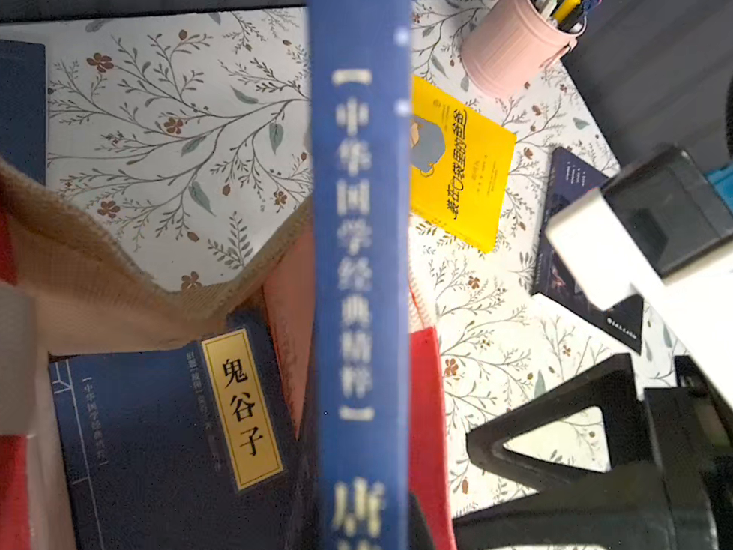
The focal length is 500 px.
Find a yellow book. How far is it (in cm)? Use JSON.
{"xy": [463, 148], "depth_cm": 55.9}
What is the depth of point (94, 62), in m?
0.423
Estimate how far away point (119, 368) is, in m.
0.328
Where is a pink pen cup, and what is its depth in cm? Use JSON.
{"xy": [513, 46], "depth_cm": 57.6}
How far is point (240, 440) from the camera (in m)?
0.342
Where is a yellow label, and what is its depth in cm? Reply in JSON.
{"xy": [253, 451], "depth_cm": 34.3}
